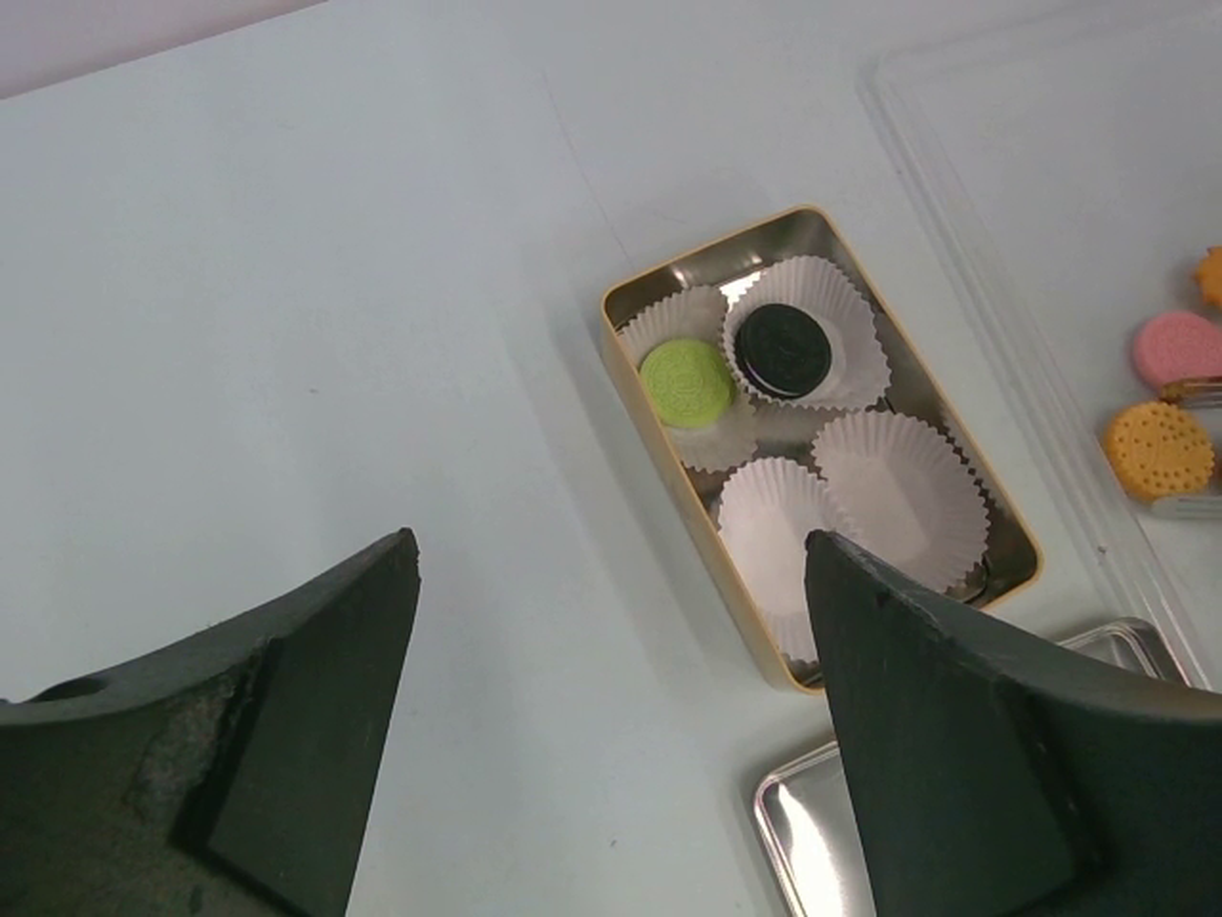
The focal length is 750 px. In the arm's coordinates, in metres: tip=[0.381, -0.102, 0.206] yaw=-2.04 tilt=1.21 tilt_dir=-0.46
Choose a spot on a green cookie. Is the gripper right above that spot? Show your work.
Green cookie: at (686, 381)
Spot straight below the gripper: (624, 644)
Offset right in the picture ~ 0.030 m
Offset up in the picture ~ 0.120 m
Picture right, in the arm's axes = (cos(yaw), sin(yaw)) = (cos(-2.04), sin(-2.04)) = (-0.452, -0.892)
Picture up, in the arm's axes = (-sin(yaw), cos(yaw)) = (0.892, -0.452)
Move = offset right * picture right + offset up * picture up = 0.030 * (-0.452, -0.892) + 0.120 * (0.892, -0.452) = (0.093, -0.081) m
Goal = tip + move = (0.381, -0.102) + (0.093, -0.081) = (0.474, -0.183) m
Distance to move = sqrt(0.093**2 + (-0.081)**2) = 0.123 m
Lined up (within 0.02 m)? 0.123 >= 0.02, so no
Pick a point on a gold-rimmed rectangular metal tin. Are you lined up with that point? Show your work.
Gold-rimmed rectangular metal tin: at (755, 239)
Spot straight below the gripper: (624, 644)
Offset right in the picture ~ 0.063 m
Offset up in the picture ~ 0.179 m
Picture right, in the arm's axes = (cos(yaw), sin(yaw)) = (cos(-2.04), sin(-2.04)) = (-0.452, -0.892)
Picture up, in the arm's axes = (-sin(yaw), cos(yaw)) = (0.892, -0.452)
Move = offset right * picture right + offset up * picture up = 0.063 * (-0.452, -0.892) + 0.179 * (0.892, -0.452) = (0.131, -0.137) m
Goal = tip + move = (0.381, -0.102) + (0.131, -0.137) = (0.512, -0.239) m
Distance to move = sqrt(0.131**2 + (-0.137)**2) = 0.190 m
Lined up (within 0.02 m)? 0.190 >= 0.02, so no
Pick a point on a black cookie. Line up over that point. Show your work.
Black cookie: at (779, 346)
Spot straight below the gripper: (624, 644)
Offset right in the picture ~ 0.074 m
Offset up in the picture ~ 0.131 m
Picture right, in the arm's axes = (cos(yaw), sin(yaw)) = (cos(-2.04), sin(-2.04)) = (-0.452, -0.892)
Picture up, in the arm's axes = (-sin(yaw), cos(yaw)) = (0.892, -0.452)
Move = offset right * picture right + offset up * picture up = 0.074 * (-0.452, -0.892) + 0.131 * (0.892, -0.452) = (0.083, -0.125) m
Goal = tip + move = (0.381, -0.102) + (0.083, -0.125) = (0.464, -0.227) m
Distance to move = sqrt(0.083**2 + (-0.125)**2) = 0.150 m
Lined up before moving (within 0.02 m)? 0.150 >= 0.02, so no
